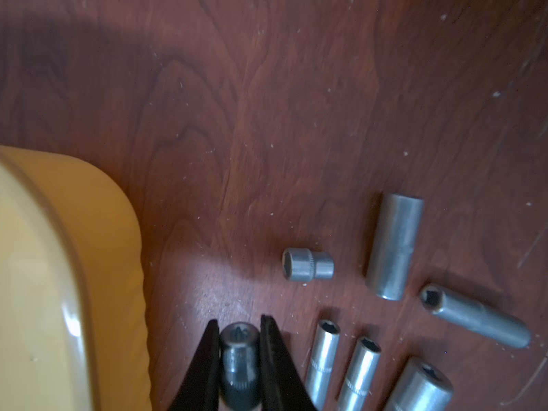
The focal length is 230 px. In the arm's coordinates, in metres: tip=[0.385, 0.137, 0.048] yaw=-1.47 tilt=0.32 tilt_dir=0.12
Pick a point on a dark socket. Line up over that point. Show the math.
Dark socket: pixel (241, 347)
Going straight down, the gripper lands at: (247, 333)
Gap right in the image: about -0.001 m
Gap up in the image: about 0.009 m, ignoring height (the point only appears below the landing spot because of the viewpoint)
Image right, in the arm's axes = (cos(yaw), sin(yaw)) = (cos(-1.47), sin(-1.47)) = (0.101, -0.995)
Image up, in the arm's axes = (-sin(yaw), cos(yaw)) = (0.995, 0.101)
Move = gap right * image right + gap up * image up = -0.001 * (0.101, -0.995) + 0.009 * (0.995, 0.101) = (0.009, 0.002) m
Target = tip + move = (0.385, 0.137) + (0.009, 0.002) = (0.394, 0.139) m
Distance to move = sqrt(0.009^2 + 0.002^2) = 0.009 m
Already lined up (within 0.02 m)? 0.009 < 0.02, so yes
